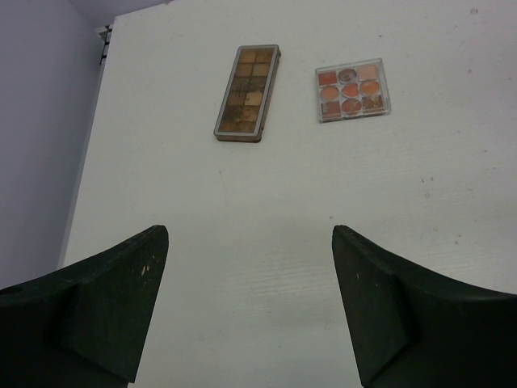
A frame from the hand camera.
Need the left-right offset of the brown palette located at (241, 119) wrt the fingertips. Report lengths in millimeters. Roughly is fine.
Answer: left 15 millimeters
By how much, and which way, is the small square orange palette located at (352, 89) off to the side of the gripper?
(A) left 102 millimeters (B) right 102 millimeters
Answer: (B) right 102 millimeters
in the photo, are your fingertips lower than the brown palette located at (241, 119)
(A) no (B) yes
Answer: (B) yes
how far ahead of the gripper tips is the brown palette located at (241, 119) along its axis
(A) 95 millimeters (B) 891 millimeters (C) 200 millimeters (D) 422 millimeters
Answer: (C) 200 millimeters
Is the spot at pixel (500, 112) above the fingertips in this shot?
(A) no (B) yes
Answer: (B) yes
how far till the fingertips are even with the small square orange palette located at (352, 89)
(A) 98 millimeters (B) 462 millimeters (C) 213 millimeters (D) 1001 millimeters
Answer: (C) 213 millimeters
